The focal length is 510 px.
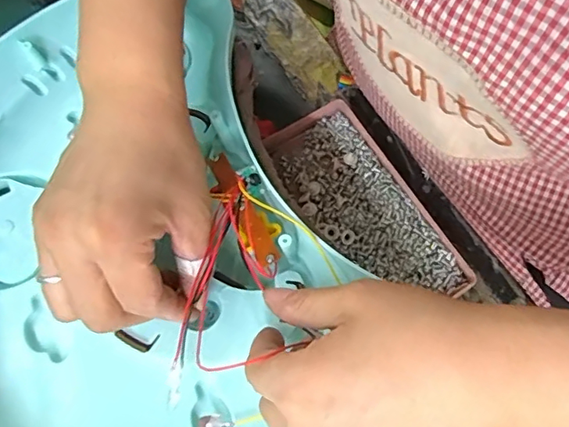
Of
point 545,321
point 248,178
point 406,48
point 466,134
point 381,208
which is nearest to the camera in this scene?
point 545,321

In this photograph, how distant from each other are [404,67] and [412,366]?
13.4cm

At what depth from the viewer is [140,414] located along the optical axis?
27.7cm

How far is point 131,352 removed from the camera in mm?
294

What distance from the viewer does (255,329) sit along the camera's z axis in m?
0.276

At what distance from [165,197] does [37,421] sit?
0.416ft

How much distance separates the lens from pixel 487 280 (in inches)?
12.07

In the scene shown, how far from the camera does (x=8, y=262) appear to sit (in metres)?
0.316

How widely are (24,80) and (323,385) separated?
0.276 meters

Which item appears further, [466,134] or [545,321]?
[466,134]

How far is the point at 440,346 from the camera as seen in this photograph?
0.586 feet

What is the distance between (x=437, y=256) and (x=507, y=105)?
0.154 metres

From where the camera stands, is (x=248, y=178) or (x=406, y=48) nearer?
(x=406, y=48)

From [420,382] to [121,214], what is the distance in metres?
0.137

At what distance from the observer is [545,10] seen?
13.8 centimetres

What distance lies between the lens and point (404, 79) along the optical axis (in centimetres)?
23.8

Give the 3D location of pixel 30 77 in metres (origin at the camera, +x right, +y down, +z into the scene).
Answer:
(-0.153, -0.087, 0.348)

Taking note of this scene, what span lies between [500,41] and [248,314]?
0.613 ft

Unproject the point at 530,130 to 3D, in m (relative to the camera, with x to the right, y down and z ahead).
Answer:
(0.091, -0.030, 0.172)

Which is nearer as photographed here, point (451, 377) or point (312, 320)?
point (451, 377)

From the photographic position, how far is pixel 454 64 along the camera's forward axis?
182 millimetres

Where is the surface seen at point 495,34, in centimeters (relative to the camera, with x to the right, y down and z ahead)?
(7.1, -6.0, 15.7)

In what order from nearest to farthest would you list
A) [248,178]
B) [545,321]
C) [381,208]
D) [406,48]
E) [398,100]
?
[545,321] < [406,48] < [398,100] < [248,178] < [381,208]
